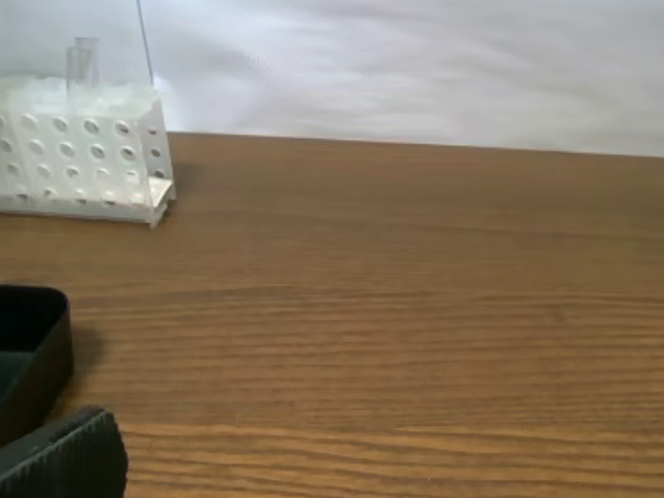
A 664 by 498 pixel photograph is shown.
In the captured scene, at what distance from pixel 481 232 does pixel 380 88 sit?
0.20 meters

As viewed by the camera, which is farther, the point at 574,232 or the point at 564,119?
the point at 564,119

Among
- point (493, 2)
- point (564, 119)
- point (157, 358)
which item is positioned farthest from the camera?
point (564, 119)

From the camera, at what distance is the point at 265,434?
31.0 centimetres

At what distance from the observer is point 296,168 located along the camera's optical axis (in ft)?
1.87

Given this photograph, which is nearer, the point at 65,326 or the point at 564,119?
the point at 65,326

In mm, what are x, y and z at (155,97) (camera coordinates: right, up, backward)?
(-133, 115, -473)

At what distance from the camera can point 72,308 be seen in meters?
0.40

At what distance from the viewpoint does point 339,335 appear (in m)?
0.37

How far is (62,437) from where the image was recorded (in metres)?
0.09

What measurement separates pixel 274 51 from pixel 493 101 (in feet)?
0.73

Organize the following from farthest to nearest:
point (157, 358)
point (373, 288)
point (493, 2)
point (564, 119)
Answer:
1. point (564, 119)
2. point (493, 2)
3. point (373, 288)
4. point (157, 358)

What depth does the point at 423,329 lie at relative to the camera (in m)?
0.38

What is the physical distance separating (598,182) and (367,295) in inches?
11.64

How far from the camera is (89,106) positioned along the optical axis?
450mm

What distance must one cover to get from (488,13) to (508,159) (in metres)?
0.14

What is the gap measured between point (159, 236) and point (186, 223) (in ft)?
0.08

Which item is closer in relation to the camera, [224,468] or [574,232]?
[224,468]

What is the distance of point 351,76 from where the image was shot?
0.59 metres

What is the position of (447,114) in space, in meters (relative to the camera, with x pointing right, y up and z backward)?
(0.120, 0.139, -0.603)

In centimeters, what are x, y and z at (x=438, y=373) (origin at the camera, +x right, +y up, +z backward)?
(6.4, -7.4, -34.4)

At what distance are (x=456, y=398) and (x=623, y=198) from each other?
1.033 feet

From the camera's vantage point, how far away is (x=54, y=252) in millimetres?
451
